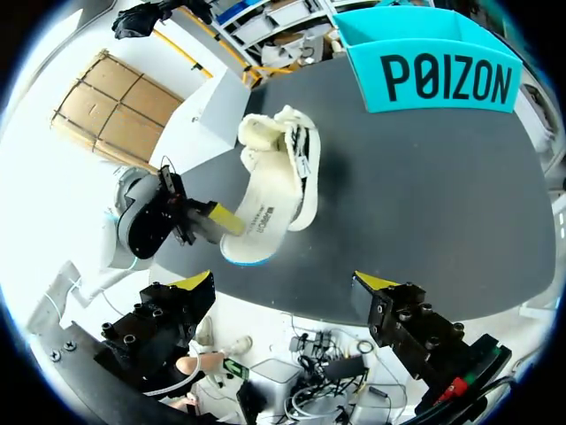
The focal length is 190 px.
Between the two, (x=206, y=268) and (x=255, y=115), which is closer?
(x=255, y=115)

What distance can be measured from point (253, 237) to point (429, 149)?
12.15 inches

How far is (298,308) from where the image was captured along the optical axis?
272 mm

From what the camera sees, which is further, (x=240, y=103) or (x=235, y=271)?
(x=240, y=103)

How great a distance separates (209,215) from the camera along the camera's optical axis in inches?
7.57

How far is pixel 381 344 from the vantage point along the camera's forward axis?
62 mm

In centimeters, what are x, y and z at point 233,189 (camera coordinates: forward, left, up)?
(44.7, 12.4, 5.3)

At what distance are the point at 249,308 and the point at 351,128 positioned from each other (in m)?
1.20

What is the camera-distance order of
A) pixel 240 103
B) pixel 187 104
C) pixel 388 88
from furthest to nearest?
pixel 187 104 → pixel 240 103 → pixel 388 88

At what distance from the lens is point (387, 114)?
29.1cm

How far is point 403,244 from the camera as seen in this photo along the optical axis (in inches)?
8.73

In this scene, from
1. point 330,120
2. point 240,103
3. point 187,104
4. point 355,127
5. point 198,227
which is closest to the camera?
point 198,227

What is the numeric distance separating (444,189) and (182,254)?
0.64 meters

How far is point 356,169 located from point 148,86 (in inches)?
70.30

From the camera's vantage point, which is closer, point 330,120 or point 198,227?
point 198,227

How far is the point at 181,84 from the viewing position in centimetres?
133.1

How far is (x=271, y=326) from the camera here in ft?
3.31

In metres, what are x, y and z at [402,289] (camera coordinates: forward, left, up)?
(0.071, -0.057, -0.038)

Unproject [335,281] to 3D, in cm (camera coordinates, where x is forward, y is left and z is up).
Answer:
(25.8, -7.6, -10.5)

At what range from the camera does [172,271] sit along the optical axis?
1.646 ft

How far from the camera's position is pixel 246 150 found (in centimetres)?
30.6

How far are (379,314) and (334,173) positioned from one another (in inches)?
10.85

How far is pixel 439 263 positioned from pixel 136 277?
1.62 meters
